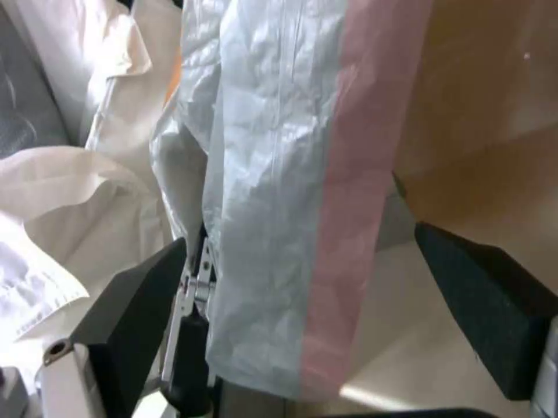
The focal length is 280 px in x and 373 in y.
Relative to the camera, point (x=106, y=252) sits at a depth of 419 mm.
The estimated depth of point (x=127, y=138) from the camera is 521 mm.
The distance from point (x=127, y=138) to point (x=17, y=136) is 177 mm.
In the real scene, point (x=106, y=252) and point (x=96, y=180) are separated by 89 mm, point to point.
Relative to the camera, point (x=96, y=180) sits at a depth of 377 mm.
Point (x=17, y=136) lies at roughly 487 mm from the camera.
